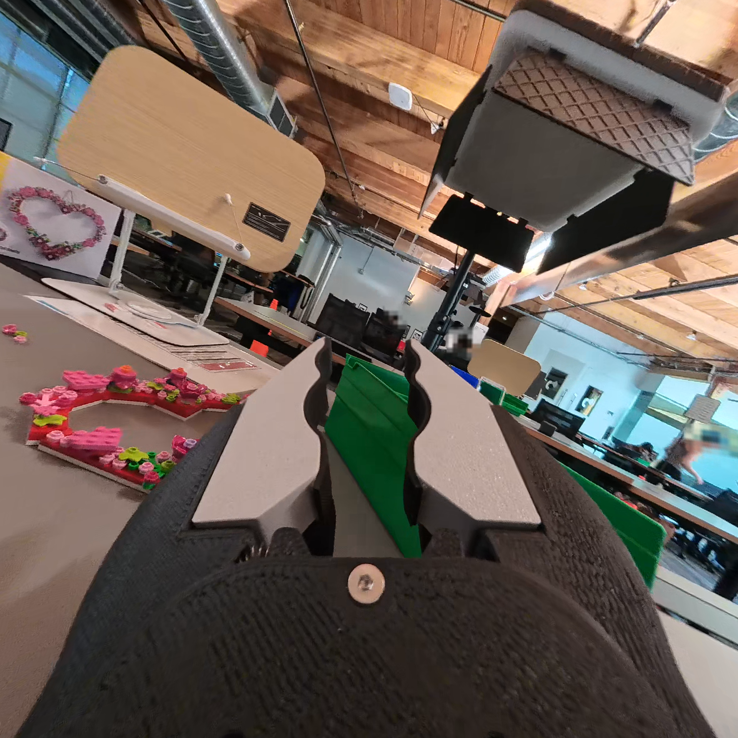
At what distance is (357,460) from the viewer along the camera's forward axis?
32.0cm

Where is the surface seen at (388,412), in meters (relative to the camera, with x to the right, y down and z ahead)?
(0.018, 0.041, 0.292)

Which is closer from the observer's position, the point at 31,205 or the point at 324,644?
the point at 324,644

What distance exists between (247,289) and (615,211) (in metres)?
4.905

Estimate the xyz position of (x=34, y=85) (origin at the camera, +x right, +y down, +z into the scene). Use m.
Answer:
(-5.366, -4.552, 4.966)

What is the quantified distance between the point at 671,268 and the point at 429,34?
400.5cm

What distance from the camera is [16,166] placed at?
0.442 metres

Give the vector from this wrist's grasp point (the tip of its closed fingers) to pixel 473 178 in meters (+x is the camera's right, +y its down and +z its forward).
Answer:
(0.161, -0.279, 0.321)

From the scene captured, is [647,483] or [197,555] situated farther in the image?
[647,483]

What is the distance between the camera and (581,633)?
4.5 cm

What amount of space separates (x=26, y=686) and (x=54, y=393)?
18.0 cm

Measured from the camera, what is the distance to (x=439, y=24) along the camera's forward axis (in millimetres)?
2657

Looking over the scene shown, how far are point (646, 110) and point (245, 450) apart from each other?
0.404 metres

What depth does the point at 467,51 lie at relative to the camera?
9.112 ft

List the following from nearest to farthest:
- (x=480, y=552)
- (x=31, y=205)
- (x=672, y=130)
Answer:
(x=480, y=552), (x=672, y=130), (x=31, y=205)

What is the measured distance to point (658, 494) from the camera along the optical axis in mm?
1675

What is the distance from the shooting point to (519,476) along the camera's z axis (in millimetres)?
72

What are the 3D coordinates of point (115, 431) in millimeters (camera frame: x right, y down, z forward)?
(-162, 40, 198)

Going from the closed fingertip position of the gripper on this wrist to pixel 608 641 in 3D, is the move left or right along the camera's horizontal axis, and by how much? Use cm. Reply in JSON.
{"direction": "right", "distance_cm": 3.6}

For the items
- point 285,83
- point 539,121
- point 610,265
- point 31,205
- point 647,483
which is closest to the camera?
point 539,121

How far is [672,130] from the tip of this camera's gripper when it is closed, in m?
0.334

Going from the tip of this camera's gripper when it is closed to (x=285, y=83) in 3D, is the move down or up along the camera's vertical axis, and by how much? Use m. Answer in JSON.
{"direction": "up", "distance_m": 3.905}

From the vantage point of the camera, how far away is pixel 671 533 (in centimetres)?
370.4

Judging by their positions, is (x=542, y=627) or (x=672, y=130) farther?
(x=672, y=130)

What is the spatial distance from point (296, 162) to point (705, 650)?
2.773 ft

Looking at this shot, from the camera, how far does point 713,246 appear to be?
3.538 m

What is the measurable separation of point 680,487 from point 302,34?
662.2 cm
